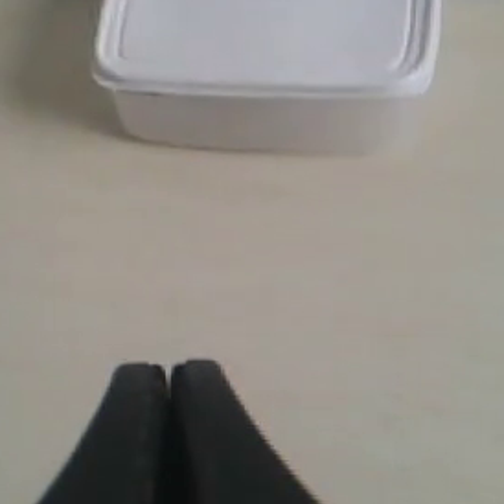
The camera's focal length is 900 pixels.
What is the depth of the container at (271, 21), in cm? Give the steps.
Physical size ~ 18.9 cm
Opposite edges: (98, 27), (438, 39)
Size in the image = sqrt((438 - 98)**2 + (39 - 27)**2) = 340 px
Depth = focal length * physical size / size in the image = 900 * 18.9 / 340 = 50.0 cm
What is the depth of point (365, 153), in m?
0.524
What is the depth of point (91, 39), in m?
0.618
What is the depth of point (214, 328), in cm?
47.9
